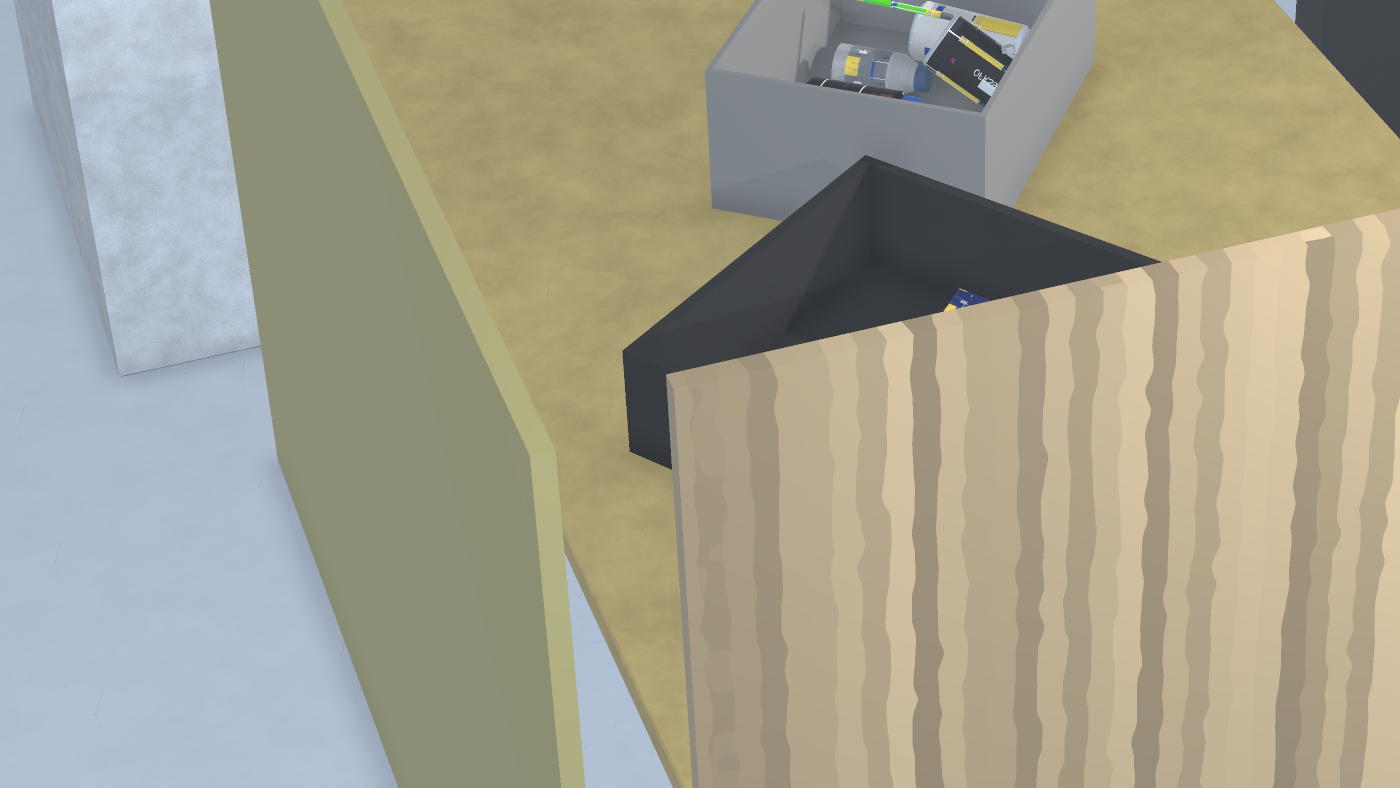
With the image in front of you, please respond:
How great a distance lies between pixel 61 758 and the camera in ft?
13.224

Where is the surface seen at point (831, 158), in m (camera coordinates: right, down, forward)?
(0.135, -0.241, 3.610)

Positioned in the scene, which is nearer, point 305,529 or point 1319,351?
point 1319,351

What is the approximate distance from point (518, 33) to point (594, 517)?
0.890 meters

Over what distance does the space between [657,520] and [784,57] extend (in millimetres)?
728

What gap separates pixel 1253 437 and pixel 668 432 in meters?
0.676

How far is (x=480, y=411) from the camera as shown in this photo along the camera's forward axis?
2.818 m

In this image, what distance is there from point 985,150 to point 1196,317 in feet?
2.649

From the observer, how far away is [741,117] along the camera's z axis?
362.2cm

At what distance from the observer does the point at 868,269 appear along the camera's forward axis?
3.598 m

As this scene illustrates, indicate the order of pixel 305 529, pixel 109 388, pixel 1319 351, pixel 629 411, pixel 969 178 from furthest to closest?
pixel 109 388 → pixel 305 529 → pixel 969 178 → pixel 629 411 → pixel 1319 351

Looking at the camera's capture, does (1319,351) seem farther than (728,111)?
No

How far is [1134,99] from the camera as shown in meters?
3.839

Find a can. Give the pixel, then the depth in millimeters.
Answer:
(968,60), 3755 millimeters

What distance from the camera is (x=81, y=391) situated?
4597 mm

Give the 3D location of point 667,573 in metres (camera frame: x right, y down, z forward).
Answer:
(-0.030, 0.164, 3.229)

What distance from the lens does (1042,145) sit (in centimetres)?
375.3

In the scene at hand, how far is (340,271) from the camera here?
136.34 inches
